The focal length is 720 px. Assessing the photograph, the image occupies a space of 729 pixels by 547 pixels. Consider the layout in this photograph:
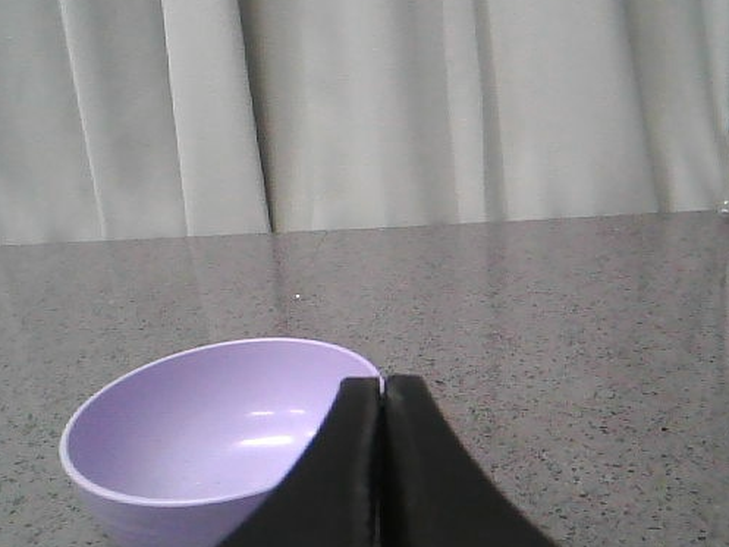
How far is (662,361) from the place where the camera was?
44.5cm

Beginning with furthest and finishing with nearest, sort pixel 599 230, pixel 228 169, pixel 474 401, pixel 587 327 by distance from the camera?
pixel 228 169, pixel 599 230, pixel 587 327, pixel 474 401

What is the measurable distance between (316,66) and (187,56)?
0.132 m

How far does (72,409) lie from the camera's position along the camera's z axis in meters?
0.448

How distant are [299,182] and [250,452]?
479 millimetres

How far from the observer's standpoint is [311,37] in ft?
2.486

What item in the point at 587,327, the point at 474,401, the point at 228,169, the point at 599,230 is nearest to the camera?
the point at 474,401

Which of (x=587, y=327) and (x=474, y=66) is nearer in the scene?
(x=587, y=327)

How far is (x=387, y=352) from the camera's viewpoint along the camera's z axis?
489 mm

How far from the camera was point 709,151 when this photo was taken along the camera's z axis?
0.752 meters

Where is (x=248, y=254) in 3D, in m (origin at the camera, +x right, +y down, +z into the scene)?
(-0.116, -0.019, 0.730)

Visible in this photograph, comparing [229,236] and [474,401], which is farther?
[229,236]

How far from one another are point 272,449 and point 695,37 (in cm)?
61.3

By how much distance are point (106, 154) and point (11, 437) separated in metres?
0.438

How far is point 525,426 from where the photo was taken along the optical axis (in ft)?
1.272

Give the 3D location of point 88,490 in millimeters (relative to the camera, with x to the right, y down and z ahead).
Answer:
(-98, 77, 264)

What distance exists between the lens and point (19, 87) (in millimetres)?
787

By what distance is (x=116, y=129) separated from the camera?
78.4cm

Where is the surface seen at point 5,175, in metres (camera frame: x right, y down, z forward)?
(-0.396, -0.109, 0.813)

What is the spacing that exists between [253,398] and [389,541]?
27.7cm

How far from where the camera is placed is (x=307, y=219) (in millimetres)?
804

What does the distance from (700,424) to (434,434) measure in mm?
329
